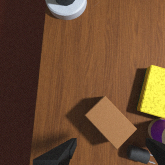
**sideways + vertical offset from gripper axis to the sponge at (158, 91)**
99mm to the right, 50mm up

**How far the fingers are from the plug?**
approximately 135mm

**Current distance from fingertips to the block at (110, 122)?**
approximately 79mm

